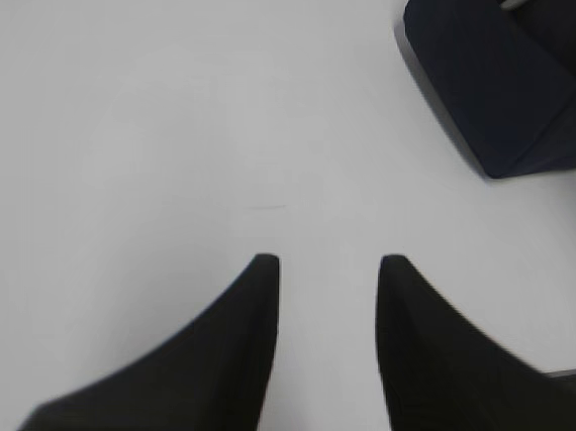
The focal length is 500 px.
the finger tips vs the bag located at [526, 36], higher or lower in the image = lower
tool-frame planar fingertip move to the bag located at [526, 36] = 6 inches right / 1 inch up
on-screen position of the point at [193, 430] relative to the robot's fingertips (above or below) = below
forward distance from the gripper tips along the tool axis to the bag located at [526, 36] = 12 inches
